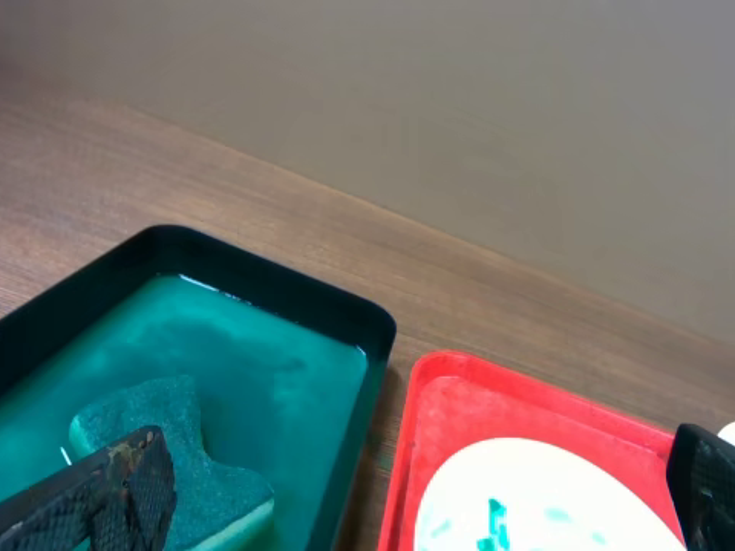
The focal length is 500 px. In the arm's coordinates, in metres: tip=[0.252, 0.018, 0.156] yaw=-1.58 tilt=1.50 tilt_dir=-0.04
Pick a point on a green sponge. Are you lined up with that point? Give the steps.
Green sponge: at (225, 504)
Going straight down, the gripper lands: below the image
Error right in the image ≈ -0.036 m
Error up in the image ≈ 0.067 m
Image right, in the arm's axes = (cos(yaw), sin(yaw)) = (cos(-1.58), sin(-1.58)) = (-0.009, -1.000)
Image up, in the arm's axes = (-sin(yaw), cos(yaw)) = (1.000, -0.009)
Move = error right × image right + error up × image up = -0.036 × (-0.009, -1.000) + 0.067 × (1.000, -0.009) = (0.067, 0.035) m
New position = tip + move = (0.252, 0.018) + (0.067, 0.035) = (0.319, 0.053) m
Distance to move = √(0.067² + 0.035²) = 0.076 m
Lined up (within 0.02 m)? 0.076 ≥ 0.02, so no
